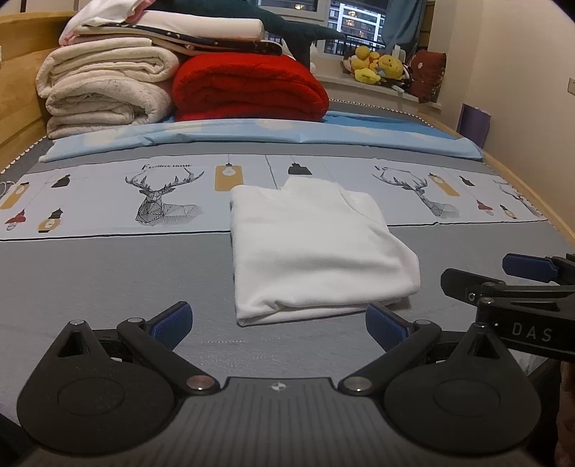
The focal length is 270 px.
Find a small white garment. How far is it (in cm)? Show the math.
Position in the image: (316, 250)
Endpoints: (233, 255), (395, 237)
Span in the image = √((395 - 233)² + (255 - 237)²) = 163 px
Actual span ≈ 22.4 cm
Depth = focal length · actual span / span in the image = 270 · 22.4 / 163 = 37.1 cm
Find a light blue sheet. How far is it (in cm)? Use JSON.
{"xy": [260, 130], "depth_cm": 77.5}
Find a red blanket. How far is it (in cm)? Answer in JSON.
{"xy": [224, 84], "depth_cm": 78.1}
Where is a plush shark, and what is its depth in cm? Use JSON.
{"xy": [298, 36], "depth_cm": 86.1}
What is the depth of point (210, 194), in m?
0.51
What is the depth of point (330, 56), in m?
1.86
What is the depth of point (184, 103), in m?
0.81
